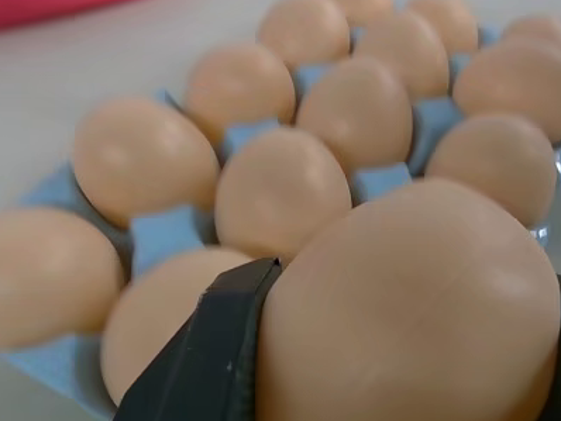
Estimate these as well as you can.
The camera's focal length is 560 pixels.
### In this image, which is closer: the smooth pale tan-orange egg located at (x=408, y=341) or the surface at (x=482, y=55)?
The smooth pale tan-orange egg located at (x=408, y=341) is the nearer one.

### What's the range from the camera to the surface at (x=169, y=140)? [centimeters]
It's roughly 16.7 cm from the lens.

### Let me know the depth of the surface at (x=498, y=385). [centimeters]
Around 6.4 cm.

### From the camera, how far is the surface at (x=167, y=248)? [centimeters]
The camera is 15.1 cm from the surface at (x=167, y=248).

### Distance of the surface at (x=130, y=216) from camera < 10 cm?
No

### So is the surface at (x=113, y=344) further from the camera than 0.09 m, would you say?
Yes

